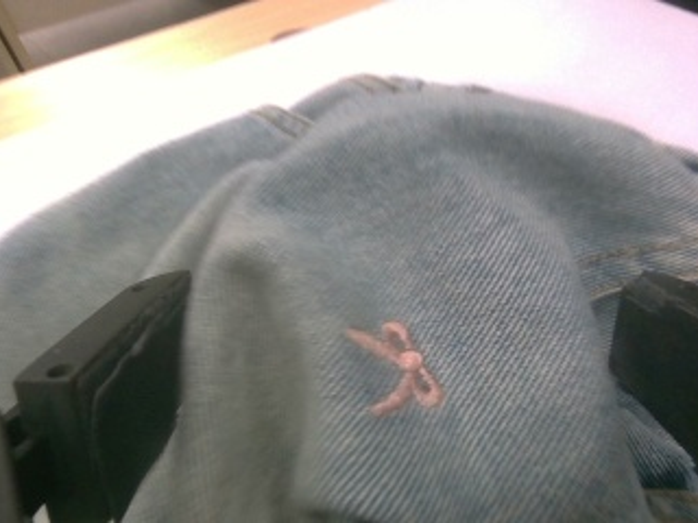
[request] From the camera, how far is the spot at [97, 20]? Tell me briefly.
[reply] The spot at [97, 20] has a depth from the camera of 1.282 meters.
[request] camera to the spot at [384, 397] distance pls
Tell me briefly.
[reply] The distance from the camera to the spot at [384, 397] is 0.073 meters.
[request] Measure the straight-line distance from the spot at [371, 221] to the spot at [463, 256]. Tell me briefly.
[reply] The Euclidean distance from the spot at [371, 221] to the spot at [463, 256] measures 0.018 meters.
